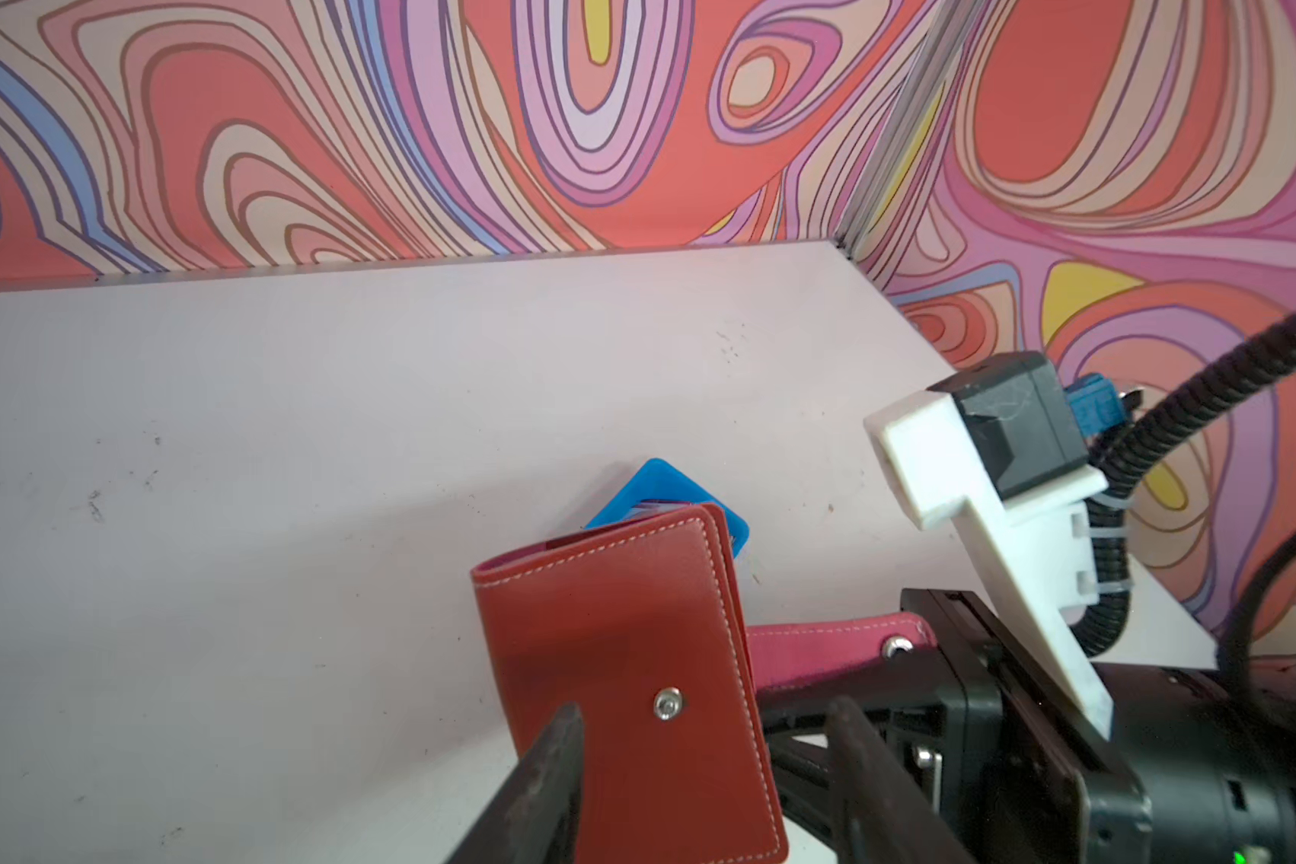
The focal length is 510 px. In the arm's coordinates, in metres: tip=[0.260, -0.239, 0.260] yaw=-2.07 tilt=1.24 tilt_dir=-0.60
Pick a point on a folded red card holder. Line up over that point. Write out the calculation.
Folded red card holder: at (628, 665)
Going straight down, the gripper lands at: (636, 809)
Offset right in the picture ≈ -0.009 m
Offset up in the picture ≈ 0.027 m
Picture right, in the arm's axes = (cos(yaw), sin(yaw)) = (cos(-2.07), sin(-2.07)) = (-0.479, -0.878)
Picture up, in the arm's axes = (-sin(yaw), cos(yaw)) = (0.878, -0.479)
Move = offset right × picture right + offset up × picture up = -0.009 × (-0.479, -0.878) + 0.027 × (0.878, -0.479) = (0.028, -0.005) m
Goal = tip + move = (0.260, -0.239) + (0.028, -0.005) = (0.288, -0.244) m
Distance to move = √(0.028² + (-0.005)²) = 0.028 m
Lined up before moving (within 0.02 m)? 0.028 ≥ 0.02, so no
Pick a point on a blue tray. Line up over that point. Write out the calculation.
Blue tray: at (668, 487)
Going straight down, the gripper lands at: (636, 809)
Offset right in the picture ≈ 0.035 m
Offset up in the picture ≈ 0.223 m
Picture right, in the arm's axes = (cos(yaw), sin(yaw)) = (cos(-2.07), sin(-2.07)) = (-0.479, -0.878)
Picture up, in the arm's axes = (-sin(yaw), cos(yaw)) = (0.878, -0.479)
Move = offset right × picture right + offset up × picture up = 0.035 × (-0.479, -0.878) + 0.223 × (0.878, -0.479) = (0.179, -0.138) m
Goal = tip + move = (0.260, -0.239) + (0.179, -0.138) = (0.439, -0.377) m
Distance to move = √(0.179² + (-0.138)²) = 0.226 m
Lined up before moving (within 0.02 m)? 0.226 ≥ 0.02, so no
